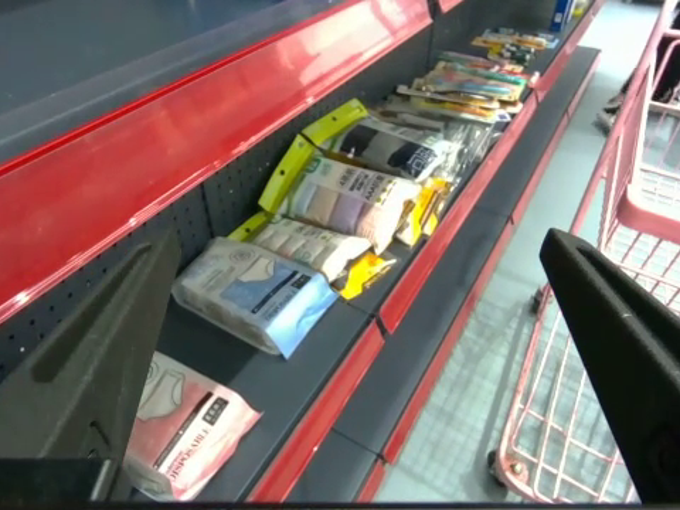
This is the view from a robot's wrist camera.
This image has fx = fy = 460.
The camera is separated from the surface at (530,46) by 139cm.
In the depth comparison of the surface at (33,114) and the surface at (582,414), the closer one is the surface at (33,114).
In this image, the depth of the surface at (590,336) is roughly 11cm.
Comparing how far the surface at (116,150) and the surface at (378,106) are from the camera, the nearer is the surface at (116,150).
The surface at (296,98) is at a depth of 26cm.
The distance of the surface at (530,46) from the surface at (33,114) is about 150cm.
